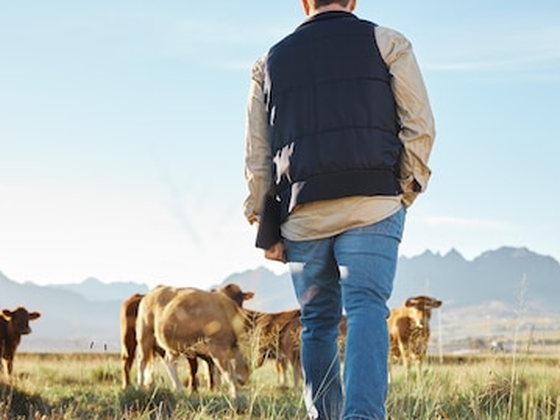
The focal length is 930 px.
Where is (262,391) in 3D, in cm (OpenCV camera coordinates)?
(-23, 241, 1237)

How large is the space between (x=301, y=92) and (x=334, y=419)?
1.81 meters

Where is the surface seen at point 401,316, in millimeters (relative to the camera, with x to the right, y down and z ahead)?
(2851, 2483, 21623)

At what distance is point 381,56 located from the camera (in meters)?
5.03

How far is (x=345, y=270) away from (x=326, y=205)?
365 millimetres

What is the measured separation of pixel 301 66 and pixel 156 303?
9.84m

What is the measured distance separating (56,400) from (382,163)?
5612 millimetres

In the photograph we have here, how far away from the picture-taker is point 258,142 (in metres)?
5.45

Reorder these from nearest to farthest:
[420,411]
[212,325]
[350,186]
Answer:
[350,186] < [420,411] < [212,325]

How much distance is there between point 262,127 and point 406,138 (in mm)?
911

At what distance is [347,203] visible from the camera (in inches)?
194

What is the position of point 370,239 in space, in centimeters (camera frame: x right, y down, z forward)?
(48, 16, 490)

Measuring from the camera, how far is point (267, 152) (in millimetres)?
5460

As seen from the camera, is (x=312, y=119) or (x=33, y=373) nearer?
(x=312, y=119)

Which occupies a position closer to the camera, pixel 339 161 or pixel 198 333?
pixel 339 161

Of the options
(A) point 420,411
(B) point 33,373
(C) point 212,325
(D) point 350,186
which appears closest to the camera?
(D) point 350,186

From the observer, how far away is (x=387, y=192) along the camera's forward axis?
16.1 feet

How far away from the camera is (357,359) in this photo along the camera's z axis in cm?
475

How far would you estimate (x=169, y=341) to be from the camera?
13.7 metres

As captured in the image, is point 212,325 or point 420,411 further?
point 212,325

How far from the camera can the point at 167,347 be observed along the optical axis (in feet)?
45.5

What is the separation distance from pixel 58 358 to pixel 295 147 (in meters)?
23.3

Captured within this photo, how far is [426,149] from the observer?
197 inches
